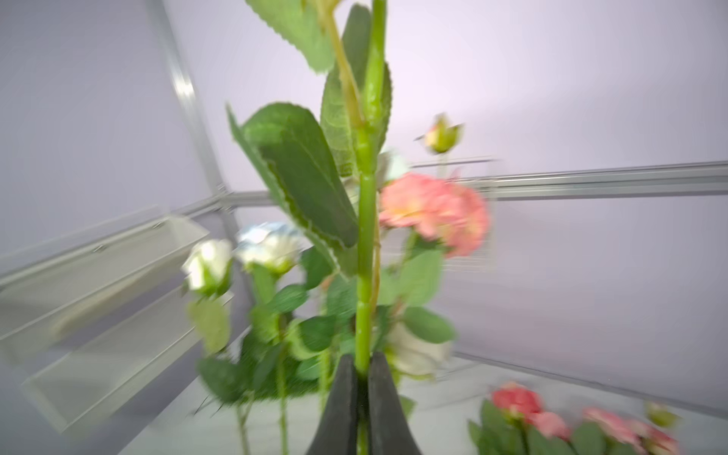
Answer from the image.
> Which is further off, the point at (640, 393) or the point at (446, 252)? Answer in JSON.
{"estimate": "point at (640, 393)"}
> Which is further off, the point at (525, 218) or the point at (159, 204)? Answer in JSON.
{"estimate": "point at (159, 204)"}
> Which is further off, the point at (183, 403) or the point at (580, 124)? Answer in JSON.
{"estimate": "point at (183, 403)"}
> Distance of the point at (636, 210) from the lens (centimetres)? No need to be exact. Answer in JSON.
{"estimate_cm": 42}
